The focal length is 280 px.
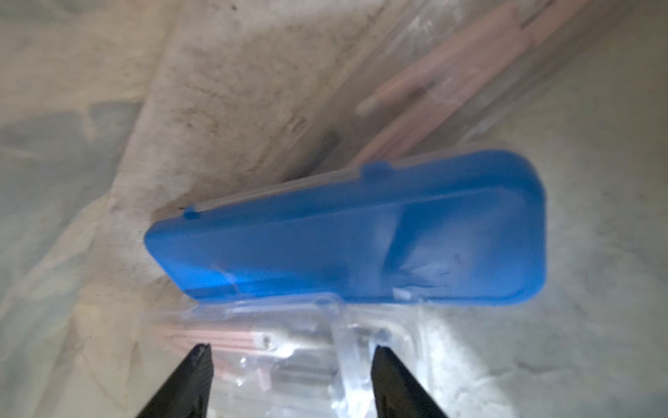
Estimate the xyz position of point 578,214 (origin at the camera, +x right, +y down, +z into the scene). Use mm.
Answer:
(80, 1, 105)

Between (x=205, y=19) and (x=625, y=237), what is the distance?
0.16 meters

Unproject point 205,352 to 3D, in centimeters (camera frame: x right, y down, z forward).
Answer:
(-4.1, 4.2, 8.5)

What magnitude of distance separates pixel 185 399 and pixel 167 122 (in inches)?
3.87

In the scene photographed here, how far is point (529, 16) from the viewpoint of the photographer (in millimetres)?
85

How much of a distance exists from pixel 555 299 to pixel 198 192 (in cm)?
14.6

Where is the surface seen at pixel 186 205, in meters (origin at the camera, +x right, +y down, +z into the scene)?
(-0.069, -0.001, 0.123)

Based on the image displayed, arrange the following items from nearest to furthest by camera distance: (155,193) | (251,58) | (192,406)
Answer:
1. (192,406)
2. (251,58)
3. (155,193)

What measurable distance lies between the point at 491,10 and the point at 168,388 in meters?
0.13

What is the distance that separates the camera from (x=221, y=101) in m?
0.11

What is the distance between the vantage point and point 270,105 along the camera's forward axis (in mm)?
104

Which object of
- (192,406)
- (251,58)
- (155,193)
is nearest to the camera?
(192,406)

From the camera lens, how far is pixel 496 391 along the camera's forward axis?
0.13 m

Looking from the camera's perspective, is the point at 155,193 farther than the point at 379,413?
Yes

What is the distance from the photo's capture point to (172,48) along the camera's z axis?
10.2 centimetres

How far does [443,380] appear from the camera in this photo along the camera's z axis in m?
0.13

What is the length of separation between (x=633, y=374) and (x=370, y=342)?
0.283ft

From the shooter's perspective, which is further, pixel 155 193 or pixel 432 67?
pixel 155 193

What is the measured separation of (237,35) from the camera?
0.10m

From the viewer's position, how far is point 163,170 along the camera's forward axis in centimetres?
12.2

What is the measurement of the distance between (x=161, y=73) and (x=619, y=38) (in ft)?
0.49

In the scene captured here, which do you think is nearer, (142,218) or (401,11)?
(401,11)

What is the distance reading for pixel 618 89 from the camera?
0.09 meters
